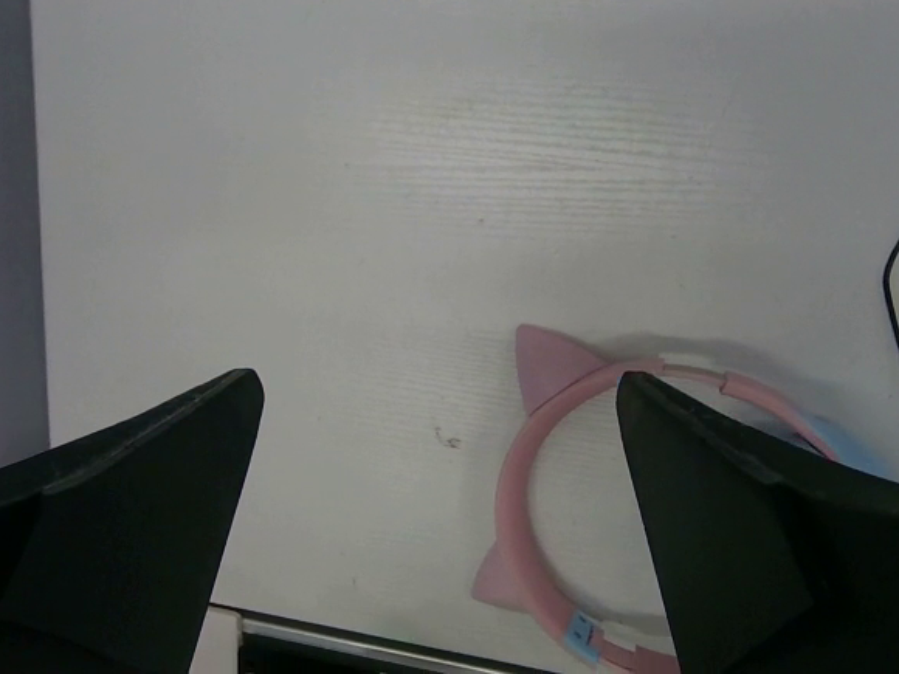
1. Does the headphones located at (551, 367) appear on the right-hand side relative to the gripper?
Yes.
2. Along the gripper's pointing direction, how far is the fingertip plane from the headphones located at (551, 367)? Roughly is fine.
Approx. 11 cm.
